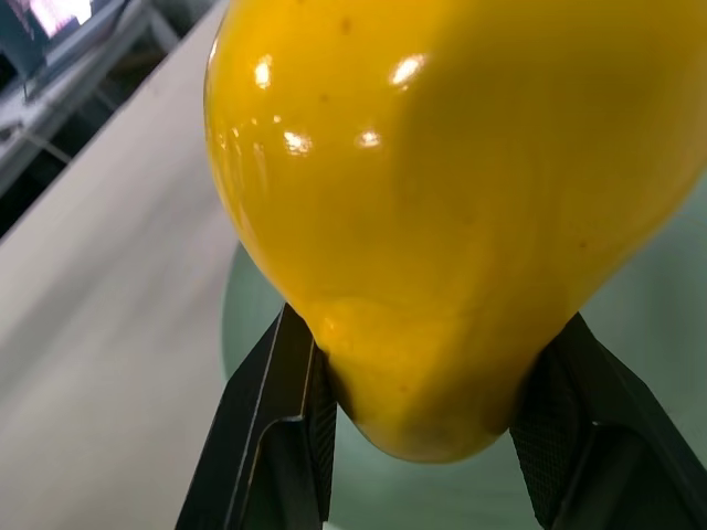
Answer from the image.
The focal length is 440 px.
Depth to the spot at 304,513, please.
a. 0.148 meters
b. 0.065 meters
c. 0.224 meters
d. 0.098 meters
b
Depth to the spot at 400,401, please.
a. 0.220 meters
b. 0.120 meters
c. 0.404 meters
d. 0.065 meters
d
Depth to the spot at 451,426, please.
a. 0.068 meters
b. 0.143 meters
a
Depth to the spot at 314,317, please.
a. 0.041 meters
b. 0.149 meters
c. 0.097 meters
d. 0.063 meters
d
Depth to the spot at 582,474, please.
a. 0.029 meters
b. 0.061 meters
b
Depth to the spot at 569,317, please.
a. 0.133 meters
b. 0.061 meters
b
